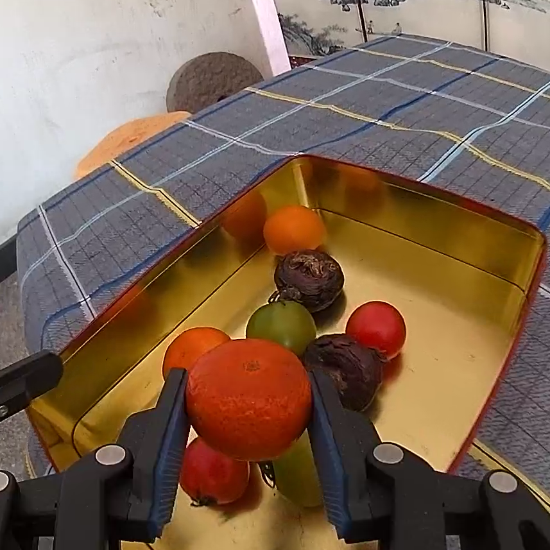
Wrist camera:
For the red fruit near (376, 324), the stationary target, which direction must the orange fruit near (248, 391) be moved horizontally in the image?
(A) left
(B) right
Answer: B
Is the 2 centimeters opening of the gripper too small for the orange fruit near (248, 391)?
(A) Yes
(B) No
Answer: A
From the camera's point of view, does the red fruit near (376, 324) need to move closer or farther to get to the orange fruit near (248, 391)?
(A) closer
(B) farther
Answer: A
